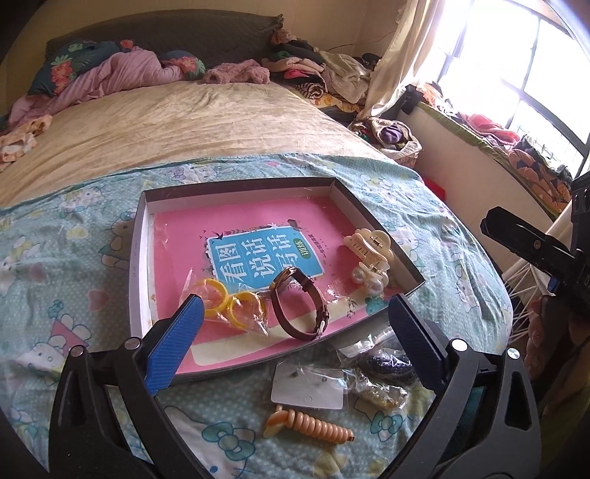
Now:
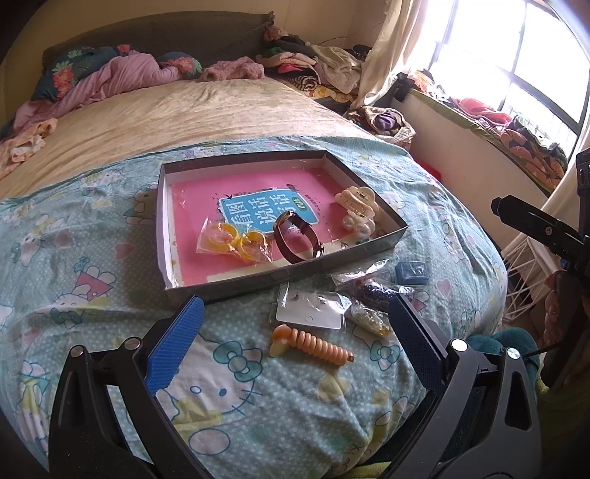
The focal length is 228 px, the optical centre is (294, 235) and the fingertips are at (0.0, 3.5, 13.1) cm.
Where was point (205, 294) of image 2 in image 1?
[190, 378]
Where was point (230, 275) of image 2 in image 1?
[217, 348]
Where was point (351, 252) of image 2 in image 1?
[362, 321]
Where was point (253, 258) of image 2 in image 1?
[245, 327]
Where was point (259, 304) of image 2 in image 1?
[251, 383]
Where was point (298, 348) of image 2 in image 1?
[294, 430]
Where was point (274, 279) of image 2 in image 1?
[270, 358]
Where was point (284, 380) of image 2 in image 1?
[279, 460]
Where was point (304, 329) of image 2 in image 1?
[301, 410]
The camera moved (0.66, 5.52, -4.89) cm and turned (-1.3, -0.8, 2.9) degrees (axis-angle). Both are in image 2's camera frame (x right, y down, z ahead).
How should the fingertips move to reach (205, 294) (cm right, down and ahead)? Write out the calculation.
Match in image 1: (190, 378)
Lens distortion: too large to triangulate
Depth ≈ 18.2 cm
Right of the camera ≈ -7.7 cm
Down from the camera ≈ 5.1 cm
Offset = (right, down, depth) − fingertips = (-7.7, 5.1, 18.2) − (0.0, 3.5, 13.1) = (-7.7, 1.6, 5.1) cm
Is that point where the fingertips would close? no
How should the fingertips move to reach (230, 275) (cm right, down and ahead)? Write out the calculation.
Match in image 1: (217, 348)
Lens distortion: too large to triangulate
Depth ≈ 22.6 cm
Right of the camera ≈ -6.6 cm
Down from the camera ≈ 4.2 cm
Offset = (right, down, depth) − fingertips = (-6.6, 4.2, 22.6) − (0.0, 3.5, 13.1) = (-6.6, 0.7, 9.5) cm
Is that point where the fingertips would close? no
